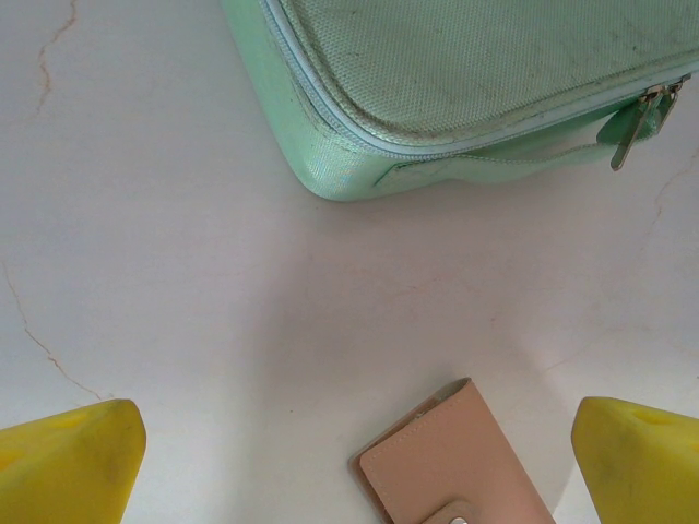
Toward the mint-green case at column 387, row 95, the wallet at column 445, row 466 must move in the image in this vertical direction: up.
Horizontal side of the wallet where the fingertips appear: left
